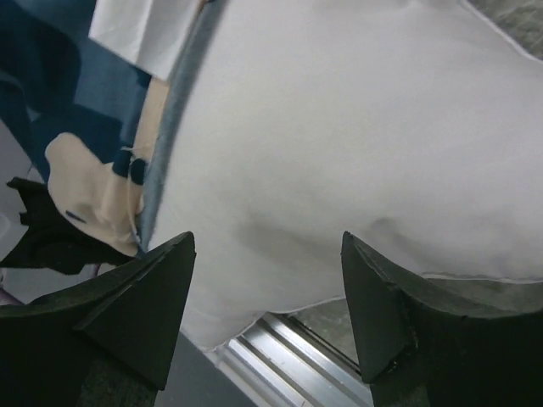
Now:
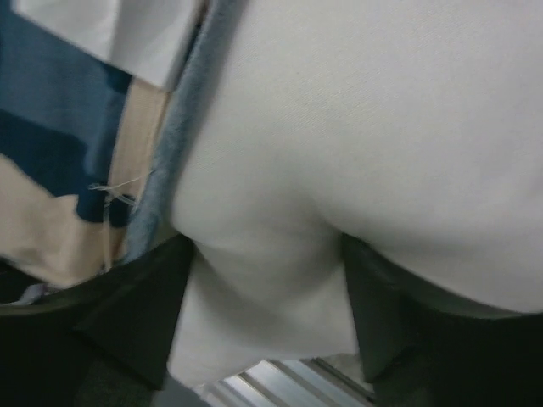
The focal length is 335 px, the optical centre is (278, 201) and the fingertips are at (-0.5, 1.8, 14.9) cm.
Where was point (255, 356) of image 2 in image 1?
[252, 309]
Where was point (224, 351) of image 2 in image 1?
[223, 295]
